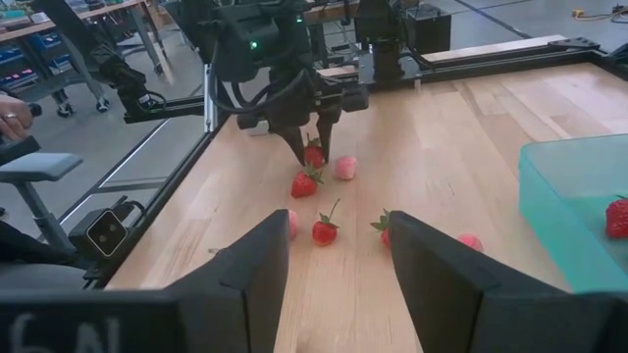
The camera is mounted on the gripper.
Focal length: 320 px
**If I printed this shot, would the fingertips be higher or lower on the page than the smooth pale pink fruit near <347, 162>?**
lower

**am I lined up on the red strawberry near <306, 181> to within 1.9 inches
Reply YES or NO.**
NO

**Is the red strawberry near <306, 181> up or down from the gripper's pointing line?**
down

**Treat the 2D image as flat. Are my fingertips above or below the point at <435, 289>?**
above

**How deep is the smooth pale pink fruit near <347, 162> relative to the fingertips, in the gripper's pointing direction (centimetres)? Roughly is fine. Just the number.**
31

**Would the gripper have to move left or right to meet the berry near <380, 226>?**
right

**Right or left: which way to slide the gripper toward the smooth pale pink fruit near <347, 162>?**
right

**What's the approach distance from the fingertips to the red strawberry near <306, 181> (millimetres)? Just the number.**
289

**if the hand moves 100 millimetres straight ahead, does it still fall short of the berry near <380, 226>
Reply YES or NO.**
YES

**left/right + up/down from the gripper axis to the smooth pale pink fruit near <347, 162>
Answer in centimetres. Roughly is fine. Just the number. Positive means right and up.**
[3, -8]

